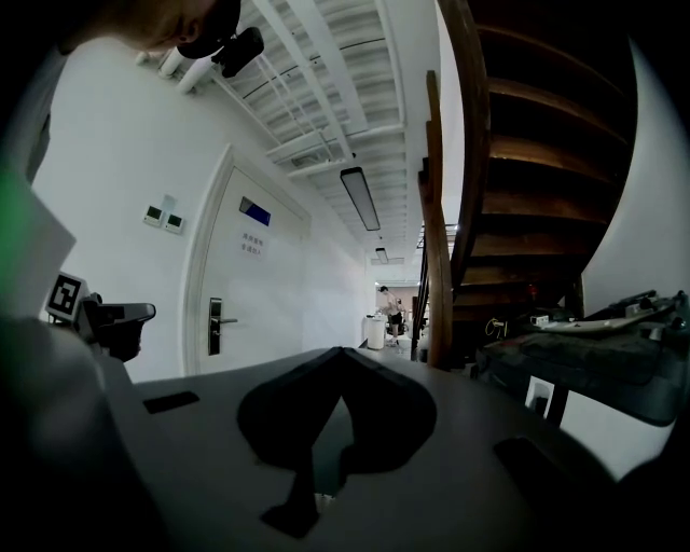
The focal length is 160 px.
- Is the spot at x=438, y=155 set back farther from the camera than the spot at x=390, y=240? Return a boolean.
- False
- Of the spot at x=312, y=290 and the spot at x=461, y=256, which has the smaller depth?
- The spot at x=461, y=256
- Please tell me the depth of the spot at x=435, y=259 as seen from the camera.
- Around 1.11 m
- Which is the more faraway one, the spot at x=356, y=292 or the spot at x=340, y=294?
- The spot at x=356, y=292
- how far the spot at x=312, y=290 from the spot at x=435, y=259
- Around 1.30 m
